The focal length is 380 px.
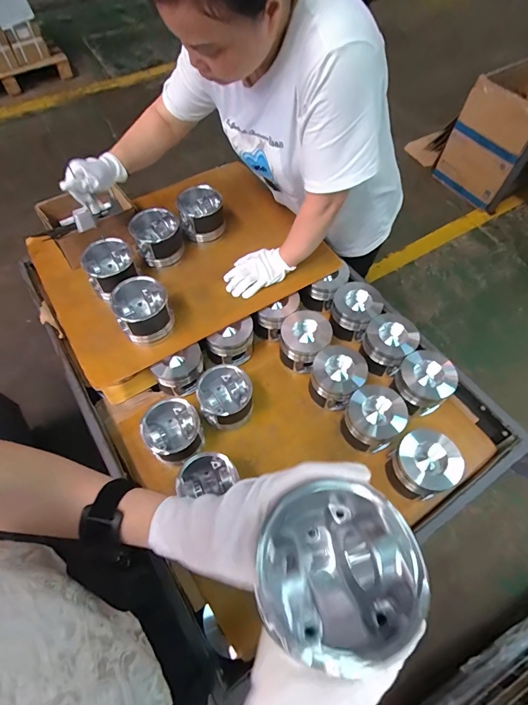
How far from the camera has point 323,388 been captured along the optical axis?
2.698 ft

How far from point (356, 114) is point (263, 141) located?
0.19 meters

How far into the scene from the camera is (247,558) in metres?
0.27

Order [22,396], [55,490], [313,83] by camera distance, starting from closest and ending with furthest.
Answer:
[55,490]
[313,83]
[22,396]

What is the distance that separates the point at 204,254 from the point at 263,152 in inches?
12.02

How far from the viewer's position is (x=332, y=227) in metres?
0.96

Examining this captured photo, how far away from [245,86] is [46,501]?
68.9cm

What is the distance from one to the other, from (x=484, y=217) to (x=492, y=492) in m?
1.48

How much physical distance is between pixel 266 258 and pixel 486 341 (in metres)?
1.29

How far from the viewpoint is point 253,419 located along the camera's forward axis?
0.87 meters

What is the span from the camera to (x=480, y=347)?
170.0 cm

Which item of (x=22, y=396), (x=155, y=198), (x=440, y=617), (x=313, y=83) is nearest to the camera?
(x=313, y=83)

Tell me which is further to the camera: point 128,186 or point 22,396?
point 128,186

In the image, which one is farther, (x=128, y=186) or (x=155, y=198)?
(x=128, y=186)

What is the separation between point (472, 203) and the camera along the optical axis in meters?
2.17

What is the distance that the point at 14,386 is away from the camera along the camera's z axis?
177.3cm

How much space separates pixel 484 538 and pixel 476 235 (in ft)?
4.84

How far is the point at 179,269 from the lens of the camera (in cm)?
94.9

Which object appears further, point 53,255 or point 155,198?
point 155,198

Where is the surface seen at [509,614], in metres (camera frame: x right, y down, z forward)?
(0.771, 0.825, 1.196)

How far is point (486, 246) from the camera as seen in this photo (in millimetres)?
1992

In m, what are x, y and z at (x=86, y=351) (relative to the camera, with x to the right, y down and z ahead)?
(-0.386, -0.001, 0.827)

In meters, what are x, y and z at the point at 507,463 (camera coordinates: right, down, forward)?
(0.486, 0.222, 0.765)
